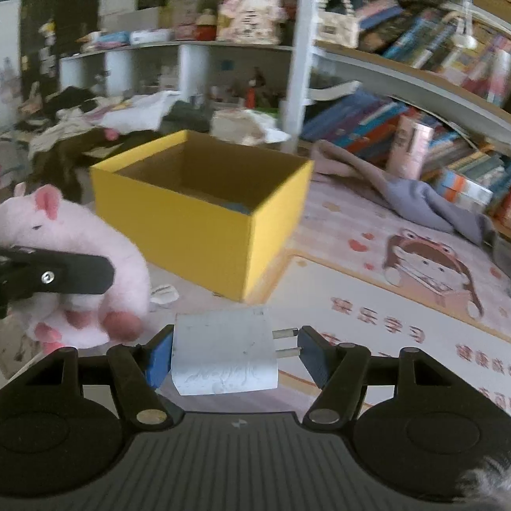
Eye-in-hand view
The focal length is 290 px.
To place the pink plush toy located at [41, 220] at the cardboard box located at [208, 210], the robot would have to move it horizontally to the right in the image.
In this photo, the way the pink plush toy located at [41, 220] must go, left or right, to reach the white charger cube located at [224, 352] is right.
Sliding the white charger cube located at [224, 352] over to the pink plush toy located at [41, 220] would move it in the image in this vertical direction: up.
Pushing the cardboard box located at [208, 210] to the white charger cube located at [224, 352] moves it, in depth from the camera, closer
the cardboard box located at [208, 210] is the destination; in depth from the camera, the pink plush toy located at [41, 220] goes farther
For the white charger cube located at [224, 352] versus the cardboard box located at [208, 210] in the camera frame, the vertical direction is down.
